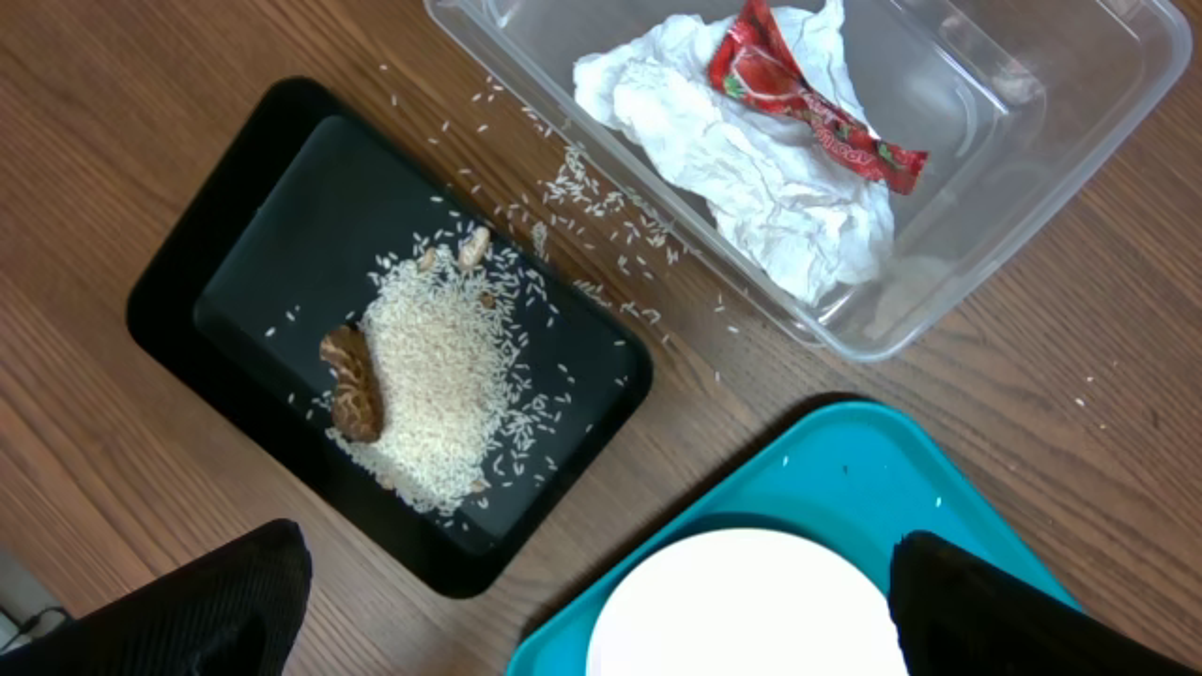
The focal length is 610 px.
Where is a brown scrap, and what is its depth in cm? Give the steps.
Position in the image: (357, 410)
Opposite edges: (340, 328), (364, 442)
Apparent size = √((364 − 340)² + (442 − 328)²) = 116 px
Actual size ≈ 6.9 cm
Distance = focal length × actual size ÷ apparent size = 610 × 6.9 ÷ 116 = 36.3 cm
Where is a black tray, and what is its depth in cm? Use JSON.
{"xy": [314, 203], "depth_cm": 37.3}
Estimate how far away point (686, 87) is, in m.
0.305
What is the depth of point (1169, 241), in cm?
33.7
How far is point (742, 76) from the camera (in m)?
0.306
